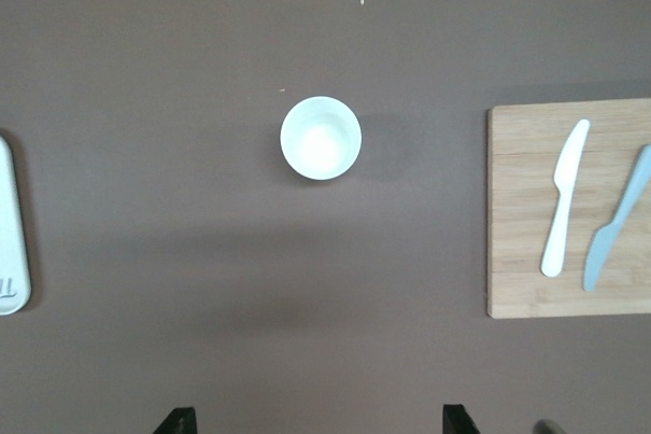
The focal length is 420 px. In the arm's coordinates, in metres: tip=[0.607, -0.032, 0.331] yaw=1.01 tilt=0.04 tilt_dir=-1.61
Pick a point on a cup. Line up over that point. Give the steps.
Cup: pixel (321, 129)
Where the gripper would land: (345, 272)
Error right in the picture ≈ -0.023 m
Error up in the picture ≈ 0.158 m
Picture right, in the arm's axes = (cos(yaw), sin(yaw)) = (cos(1.01), sin(1.01)) = (0.532, 0.847)
Picture up, in the arm's axes = (-sin(yaw), cos(yaw)) = (-0.847, 0.532)
Move = error right × picture right + error up × picture up = -0.023 × (0.532, 0.847) + 0.158 × (-0.847, 0.532) = (-0.146, 0.065) m
New position = tip + move = (0.607, -0.032) + (-0.146, 0.065) = (0.461, 0.033) m
Length of the move = √((-0.146)² + 0.065²) = 0.160 m
Lined up already (within 0.02 m)? 0.160 ≥ 0.02, so no
